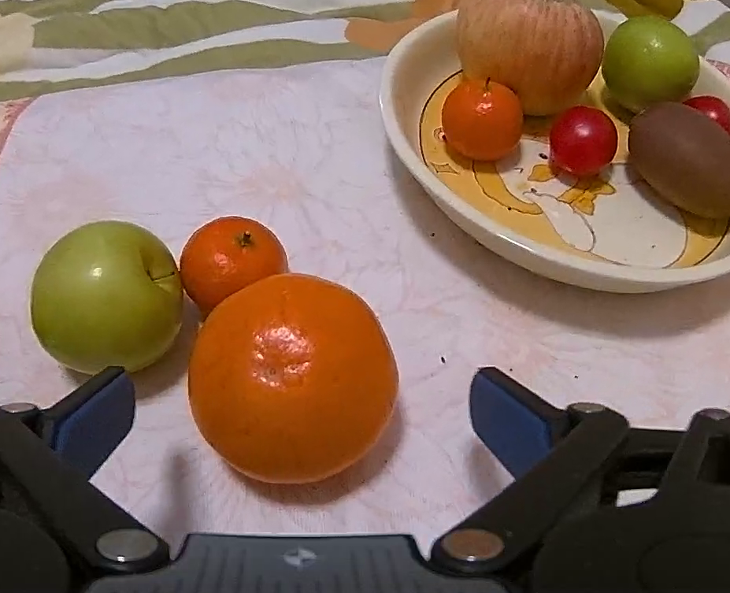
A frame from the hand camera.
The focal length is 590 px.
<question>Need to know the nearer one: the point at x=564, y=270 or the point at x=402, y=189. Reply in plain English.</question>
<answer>The nearer to the camera, of the point at x=564, y=270 and the point at x=402, y=189, is the point at x=564, y=270.</answer>
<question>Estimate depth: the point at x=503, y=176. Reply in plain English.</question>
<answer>The depth of the point at x=503, y=176 is 25.4 centimetres.</answer>
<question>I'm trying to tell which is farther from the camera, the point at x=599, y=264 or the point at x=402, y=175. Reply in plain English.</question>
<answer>Between the point at x=599, y=264 and the point at x=402, y=175, the object deeper in the scene is the point at x=402, y=175.</answer>
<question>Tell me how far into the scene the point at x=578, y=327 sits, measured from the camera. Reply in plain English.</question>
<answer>The estimated depth of the point at x=578, y=327 from the camera is 21.4 centimetres.</answer>
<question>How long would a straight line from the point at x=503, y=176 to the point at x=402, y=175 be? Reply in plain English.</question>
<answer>From the point at x=503, y=176 to the point at x=402, y=175 it is 4.6 centimetres.</answer>
